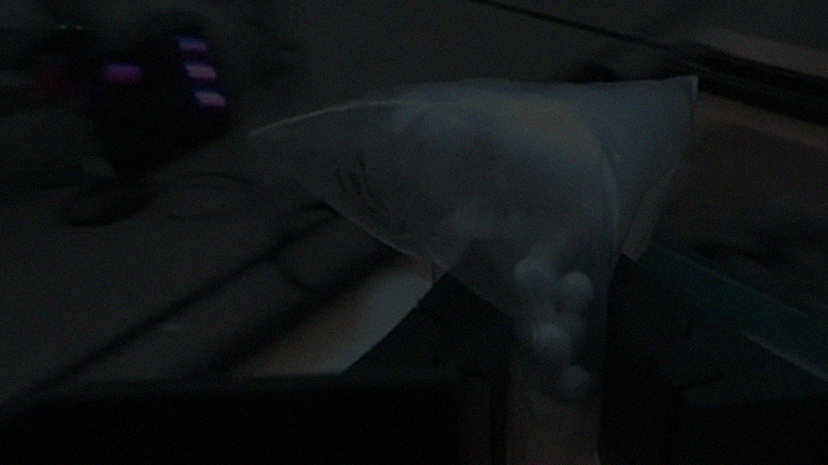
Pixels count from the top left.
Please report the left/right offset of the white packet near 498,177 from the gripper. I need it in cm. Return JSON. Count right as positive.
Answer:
{"right_cm": -0.8}
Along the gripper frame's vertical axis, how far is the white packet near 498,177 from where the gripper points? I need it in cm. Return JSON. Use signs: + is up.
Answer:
{"up_cm": 1.8}
